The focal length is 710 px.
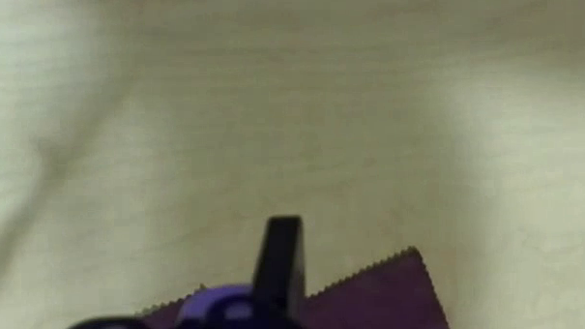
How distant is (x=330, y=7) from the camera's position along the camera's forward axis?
333 mm

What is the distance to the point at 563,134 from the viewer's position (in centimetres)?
36.0

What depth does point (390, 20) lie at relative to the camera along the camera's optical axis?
0.338 m

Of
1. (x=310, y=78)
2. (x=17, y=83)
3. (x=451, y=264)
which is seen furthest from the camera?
(x=451, y=264)

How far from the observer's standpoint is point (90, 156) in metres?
0.323

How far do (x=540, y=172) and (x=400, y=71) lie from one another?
0.306 ft

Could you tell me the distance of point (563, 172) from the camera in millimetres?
362

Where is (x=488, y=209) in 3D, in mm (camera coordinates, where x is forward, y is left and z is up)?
(358, -101, -23)

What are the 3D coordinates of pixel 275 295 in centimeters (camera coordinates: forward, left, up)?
(12.5, 0.3, -2.3)

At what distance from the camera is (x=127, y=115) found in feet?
1.063

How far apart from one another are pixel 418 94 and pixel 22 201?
18.6 cm

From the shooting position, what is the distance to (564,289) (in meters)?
0.370

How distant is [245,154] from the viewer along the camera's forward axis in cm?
33.5

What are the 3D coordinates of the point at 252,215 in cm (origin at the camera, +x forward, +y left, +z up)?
(33.8, 1.8, -2.4)

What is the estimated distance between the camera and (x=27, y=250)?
0.324 metres

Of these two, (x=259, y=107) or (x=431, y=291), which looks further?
(x=431, y=291)

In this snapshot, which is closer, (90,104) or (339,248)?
(90,104)

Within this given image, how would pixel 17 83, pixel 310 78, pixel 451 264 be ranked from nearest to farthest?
pixel 17 83, pixel 310 78, pixel 451 264

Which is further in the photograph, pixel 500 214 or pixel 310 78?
pixel 500 214

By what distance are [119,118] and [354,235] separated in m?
0.122

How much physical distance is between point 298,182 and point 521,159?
11.8 cm

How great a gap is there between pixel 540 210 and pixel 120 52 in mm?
222

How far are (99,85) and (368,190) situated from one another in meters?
0.133
